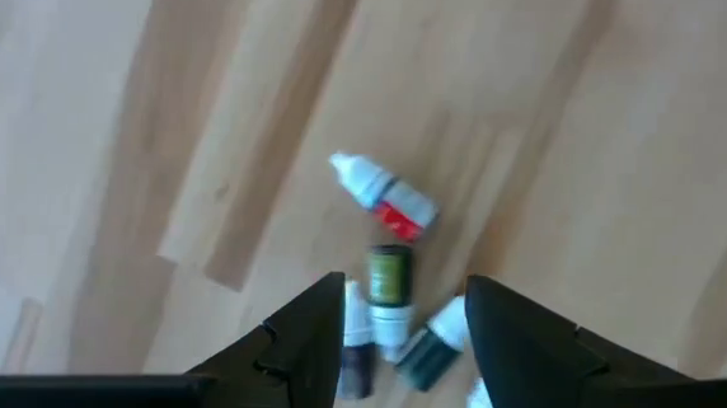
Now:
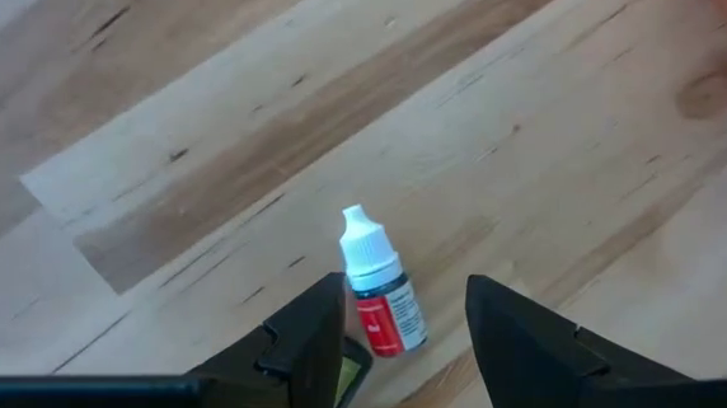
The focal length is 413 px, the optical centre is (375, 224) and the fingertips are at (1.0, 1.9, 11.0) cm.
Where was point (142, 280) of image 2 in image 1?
[247, 278]
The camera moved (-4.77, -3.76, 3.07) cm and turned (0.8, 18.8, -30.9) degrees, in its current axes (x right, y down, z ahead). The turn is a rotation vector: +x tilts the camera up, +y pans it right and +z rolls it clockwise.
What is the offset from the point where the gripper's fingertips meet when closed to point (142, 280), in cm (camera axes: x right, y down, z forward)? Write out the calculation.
Same point in image 1: (247, 278)
Lens distortion: small
Without the rotation = (247, 278) rotated by (-0.8, -18.8, 30.9) degrees = (67, 166)
Disparity in y = 166 − 280 = -114 px
Pixels from centre = 166 − 224 = -58 px
Depth = (focal length × move down − pixels from centre × move ahead) / disparity = (413 × (-3.76) − (-58) × 3.07) / (-114) = (-1552.88 − (-178.06)) / (-114) = -1374.82 / (-114) = 12.1 cm
Right of the camera = (x − centre x) × depth / focal length = (142 − 375) × 12.1 / 413 = -6.8 cm
Down from the camera = (y − centre y) × depth / focal length = (280 − 224) × 12.1 / 413 = 1.6 cm
From the fingertips = (right, down, depth) − fingertips = (-6.8, 1.6, 12.1) − (1.0, 1.9, 11.0) = (-7.8, -0.3, 1.1) cm
If I closed now, would that point be between the fingertips? no
